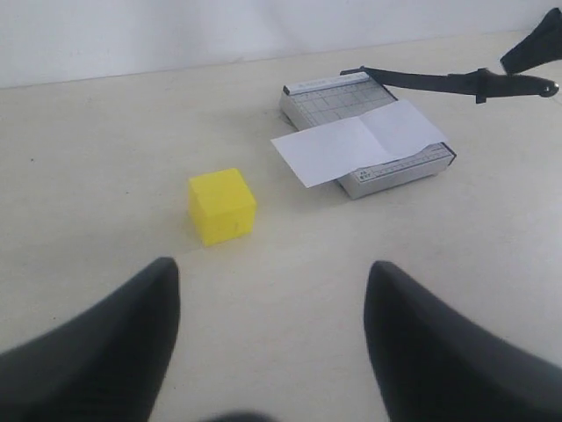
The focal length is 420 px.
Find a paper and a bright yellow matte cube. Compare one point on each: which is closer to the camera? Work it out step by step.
Paper: pixel (391, 132), depth ≈ 65.0 cm
Bright yellow matte cube: pixel (223, 204), depth ≈ 47.5 cm
Depths: 47.5 < 65.0
Closer to the camera: bright yellow matte cube
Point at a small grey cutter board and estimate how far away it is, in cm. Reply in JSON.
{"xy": [320, 101], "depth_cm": 67.8}
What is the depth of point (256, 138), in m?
0.650
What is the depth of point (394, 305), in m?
0.098
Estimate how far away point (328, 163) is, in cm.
58.0
